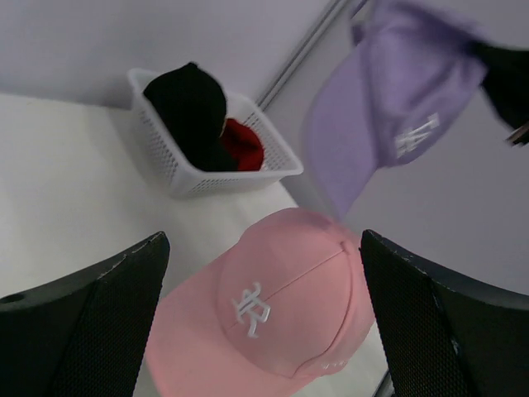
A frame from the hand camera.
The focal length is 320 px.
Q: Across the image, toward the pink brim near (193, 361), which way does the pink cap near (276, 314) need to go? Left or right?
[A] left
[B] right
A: A
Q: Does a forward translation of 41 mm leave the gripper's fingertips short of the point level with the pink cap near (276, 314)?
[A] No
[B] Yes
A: A
